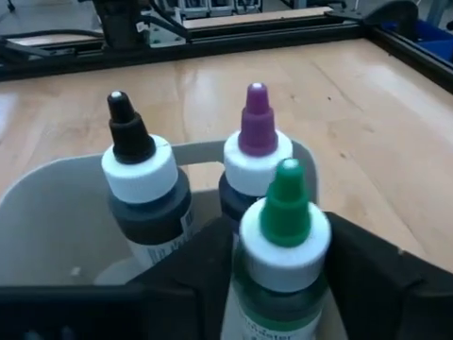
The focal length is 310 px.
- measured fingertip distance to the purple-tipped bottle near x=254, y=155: 3 cm
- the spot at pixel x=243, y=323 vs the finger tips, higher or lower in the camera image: lower
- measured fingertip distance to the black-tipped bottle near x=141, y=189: 5 cm
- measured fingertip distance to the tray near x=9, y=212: 11 cm
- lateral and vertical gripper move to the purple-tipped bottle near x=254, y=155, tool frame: left 1 cm and up 2 cm
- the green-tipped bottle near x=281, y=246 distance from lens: 9 cm
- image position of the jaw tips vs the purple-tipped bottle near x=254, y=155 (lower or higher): lower
